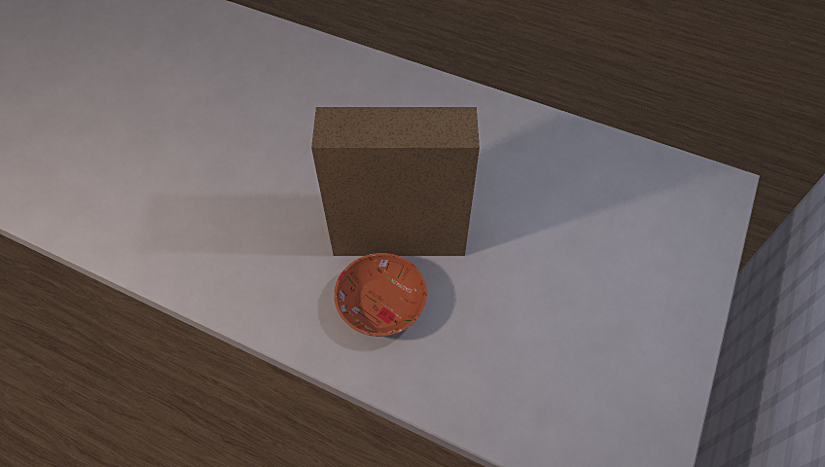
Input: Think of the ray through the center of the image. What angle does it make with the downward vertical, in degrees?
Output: 33
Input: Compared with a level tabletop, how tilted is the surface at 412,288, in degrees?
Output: 48
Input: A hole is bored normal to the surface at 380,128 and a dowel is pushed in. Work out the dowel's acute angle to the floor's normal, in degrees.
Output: 0
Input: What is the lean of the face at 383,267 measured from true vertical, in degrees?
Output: 39
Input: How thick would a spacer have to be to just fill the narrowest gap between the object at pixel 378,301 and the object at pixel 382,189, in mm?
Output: 14
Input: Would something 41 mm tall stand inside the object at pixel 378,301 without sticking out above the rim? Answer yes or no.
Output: No.
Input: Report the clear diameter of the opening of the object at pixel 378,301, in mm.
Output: 111
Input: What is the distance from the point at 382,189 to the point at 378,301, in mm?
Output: 165
